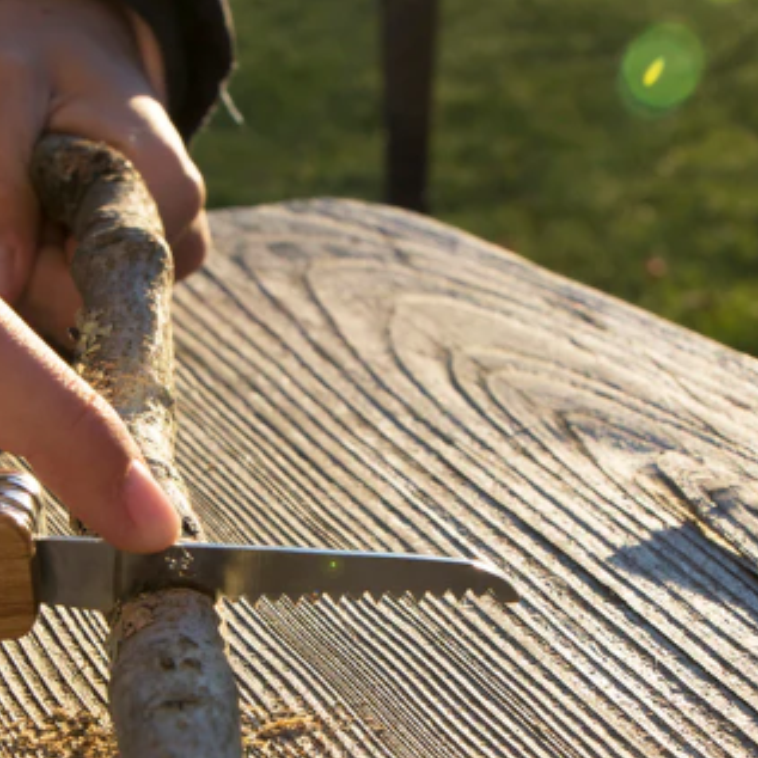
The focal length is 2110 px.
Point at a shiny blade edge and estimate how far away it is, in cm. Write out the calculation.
Position in the image: (252, 572)
Edge pixels: (41, 567), (515, 587)
Size in the image = √((515 − 41)² + (587 − 567)²) = 474 px
Physical size ≈ 7.8 cm
Distance from the camera = focal length × physical size ÷ size in the image = 2110 × 7.8 ÷ 474 = 34.7 cm
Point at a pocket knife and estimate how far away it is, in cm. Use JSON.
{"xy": [17, 572], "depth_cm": 32.8}
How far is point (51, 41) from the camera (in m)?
0.477
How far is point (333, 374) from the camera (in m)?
0.466
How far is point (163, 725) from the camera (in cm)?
31.5
